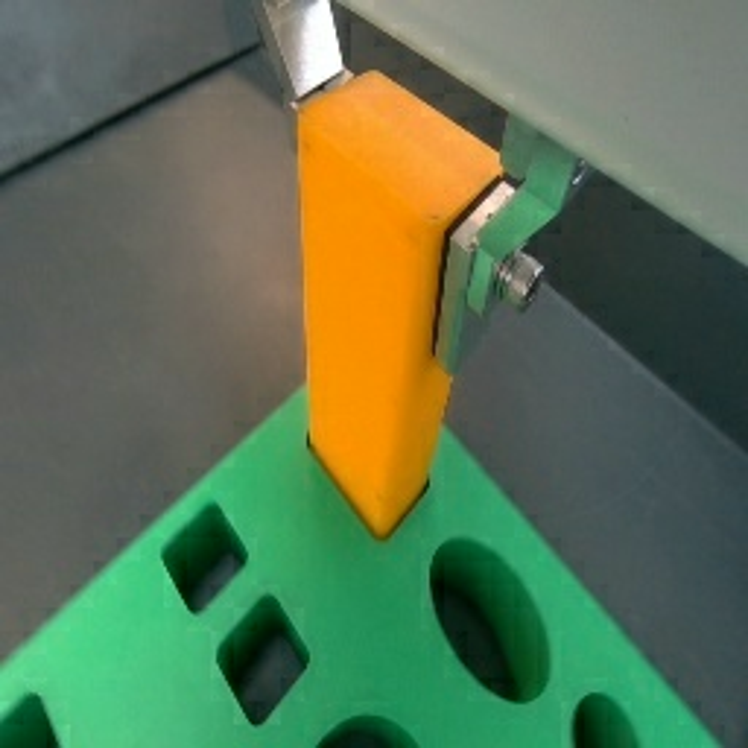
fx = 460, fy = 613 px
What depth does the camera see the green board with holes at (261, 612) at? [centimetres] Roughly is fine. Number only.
19

